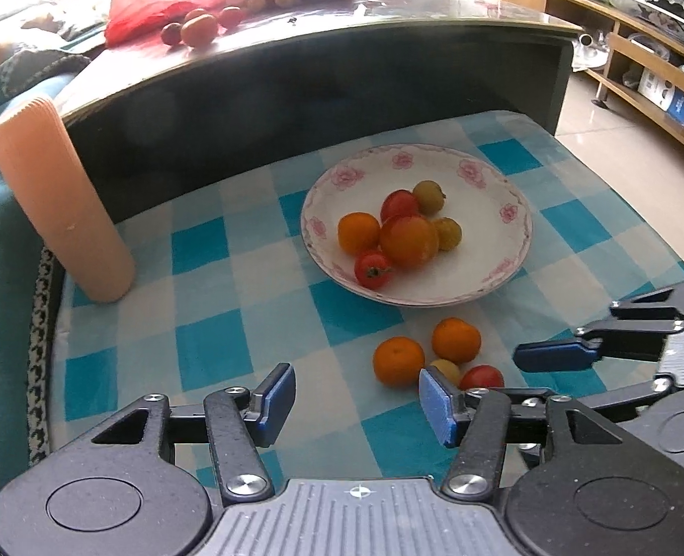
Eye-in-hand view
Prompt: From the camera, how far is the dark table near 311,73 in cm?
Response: 31.5cm

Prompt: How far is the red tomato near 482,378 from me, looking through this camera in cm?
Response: 21.0cm

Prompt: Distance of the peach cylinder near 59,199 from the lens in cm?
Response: 21.0cm

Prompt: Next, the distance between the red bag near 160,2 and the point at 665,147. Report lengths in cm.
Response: 152.3cm

